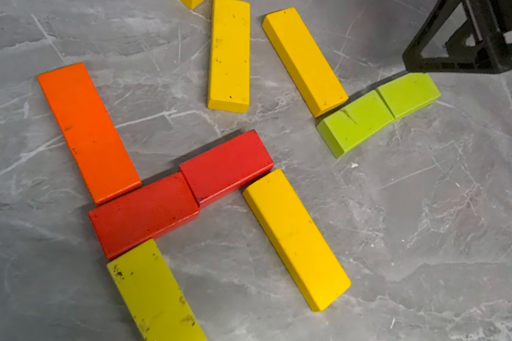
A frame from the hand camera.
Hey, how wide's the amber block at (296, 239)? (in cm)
3.2

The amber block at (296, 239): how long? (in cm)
9.1

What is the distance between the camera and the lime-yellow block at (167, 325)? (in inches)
8.4

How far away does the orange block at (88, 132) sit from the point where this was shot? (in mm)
236

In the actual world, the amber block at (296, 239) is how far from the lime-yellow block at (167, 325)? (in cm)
9.3

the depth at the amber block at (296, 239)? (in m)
0.252

